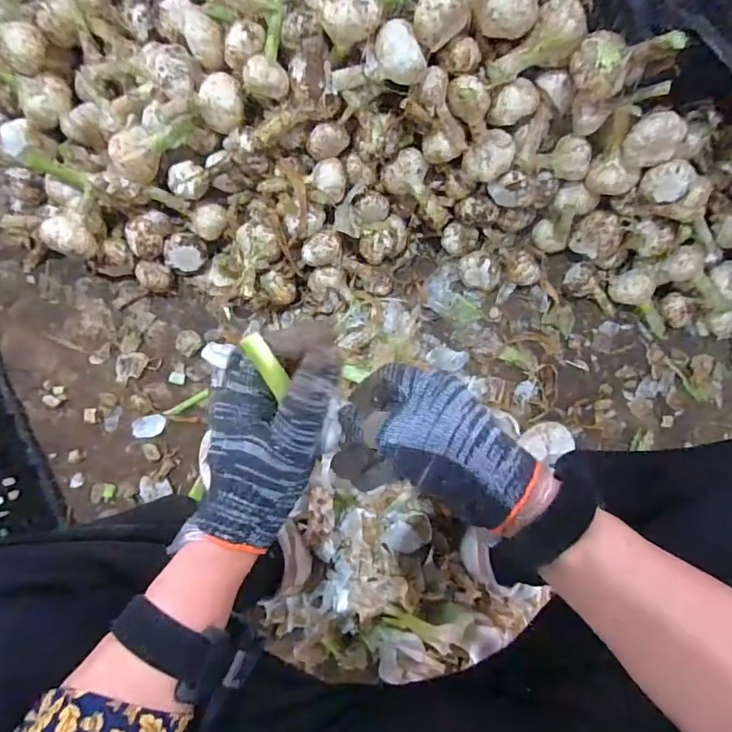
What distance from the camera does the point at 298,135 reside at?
1.803ft

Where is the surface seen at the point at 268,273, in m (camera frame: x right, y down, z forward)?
(-0.125, -0.120, 0.602)

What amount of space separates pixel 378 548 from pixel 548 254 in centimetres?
46.1

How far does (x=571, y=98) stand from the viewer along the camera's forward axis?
532 millimetres

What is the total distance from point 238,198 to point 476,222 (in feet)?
1.008

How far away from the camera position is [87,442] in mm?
632

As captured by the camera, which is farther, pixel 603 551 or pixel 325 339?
pixel 325 339

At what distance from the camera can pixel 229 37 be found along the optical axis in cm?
49.0

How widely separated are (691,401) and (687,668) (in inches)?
21.58

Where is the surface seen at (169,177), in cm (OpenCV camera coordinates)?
(-23.8, -22.9, 56.6)

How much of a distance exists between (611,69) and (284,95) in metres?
0.341

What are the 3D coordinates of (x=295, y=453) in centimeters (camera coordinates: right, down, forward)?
(-4.1, 5.1, 27.3)

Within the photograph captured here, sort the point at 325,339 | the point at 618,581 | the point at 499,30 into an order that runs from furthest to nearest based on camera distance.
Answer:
the point at 499,30 > the point at 325,339 > the point at 618,581

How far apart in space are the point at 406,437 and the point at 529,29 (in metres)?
0.482

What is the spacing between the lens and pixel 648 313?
664 millimetres

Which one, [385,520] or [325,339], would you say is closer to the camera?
[325,339]

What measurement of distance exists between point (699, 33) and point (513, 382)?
42.3 cm

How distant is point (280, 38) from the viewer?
1.635ft

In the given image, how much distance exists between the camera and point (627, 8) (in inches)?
18.89

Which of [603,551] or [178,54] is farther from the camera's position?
[178,54]

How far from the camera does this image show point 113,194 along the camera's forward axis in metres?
0.589

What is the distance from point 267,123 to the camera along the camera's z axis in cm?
51.5

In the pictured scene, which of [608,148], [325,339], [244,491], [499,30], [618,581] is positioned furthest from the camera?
[608,148]
